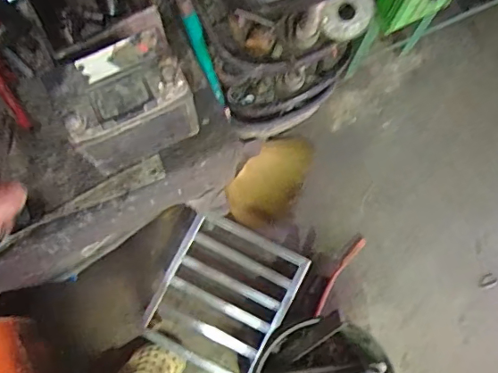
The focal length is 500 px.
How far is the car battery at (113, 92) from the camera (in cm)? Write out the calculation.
Endpoints: (65, 129), (184, 76)
True size ≈ 21.5 cm
Apparent size = √((184 - 65)² + (129 - 76)²) = 130 px
Depth = focal length × true size / apparent size = 500 × 21.5 / 130 = 82.7 cm
